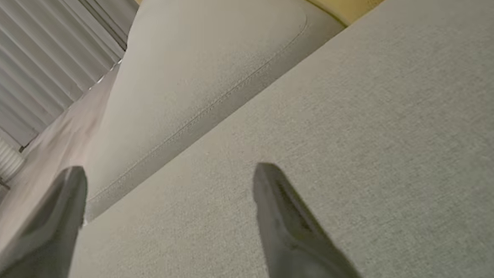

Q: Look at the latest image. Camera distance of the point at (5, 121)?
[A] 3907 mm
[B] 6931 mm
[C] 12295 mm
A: [A]
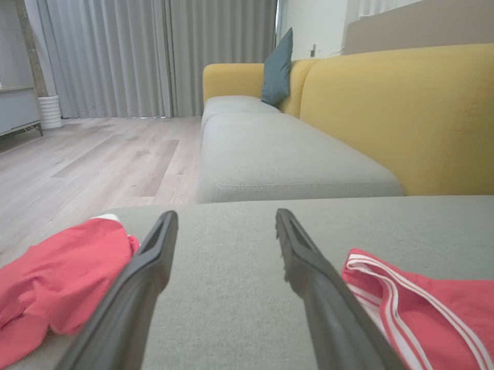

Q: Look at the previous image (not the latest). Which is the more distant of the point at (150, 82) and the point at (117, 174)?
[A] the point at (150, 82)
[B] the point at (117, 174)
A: [A]
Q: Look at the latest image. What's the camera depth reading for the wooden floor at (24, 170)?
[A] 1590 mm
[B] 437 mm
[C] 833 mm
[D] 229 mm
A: [A]
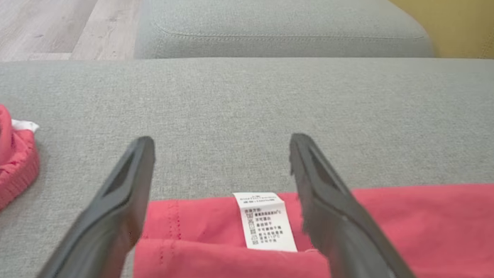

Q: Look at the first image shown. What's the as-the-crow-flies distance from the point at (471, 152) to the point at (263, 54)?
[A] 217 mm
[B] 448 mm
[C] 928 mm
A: [B]
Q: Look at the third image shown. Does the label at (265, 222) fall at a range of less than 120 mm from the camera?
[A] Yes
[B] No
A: [B]
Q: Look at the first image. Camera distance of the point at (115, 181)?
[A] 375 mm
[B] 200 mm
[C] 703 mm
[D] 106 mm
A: [C]
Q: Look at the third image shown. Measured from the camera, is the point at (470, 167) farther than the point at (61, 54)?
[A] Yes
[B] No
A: [B]
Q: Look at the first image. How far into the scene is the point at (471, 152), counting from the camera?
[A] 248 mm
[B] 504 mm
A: [A]
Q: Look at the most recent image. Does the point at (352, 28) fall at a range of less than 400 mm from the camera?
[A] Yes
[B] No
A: [B]
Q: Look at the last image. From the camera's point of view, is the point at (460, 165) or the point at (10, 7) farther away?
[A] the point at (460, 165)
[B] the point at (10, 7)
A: [B]
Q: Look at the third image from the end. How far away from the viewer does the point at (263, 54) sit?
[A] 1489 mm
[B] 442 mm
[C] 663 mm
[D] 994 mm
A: [C]
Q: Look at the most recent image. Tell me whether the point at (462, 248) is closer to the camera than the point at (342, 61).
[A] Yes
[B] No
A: [A]
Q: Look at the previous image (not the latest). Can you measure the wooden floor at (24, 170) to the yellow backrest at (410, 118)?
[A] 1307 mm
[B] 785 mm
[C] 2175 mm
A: [C]
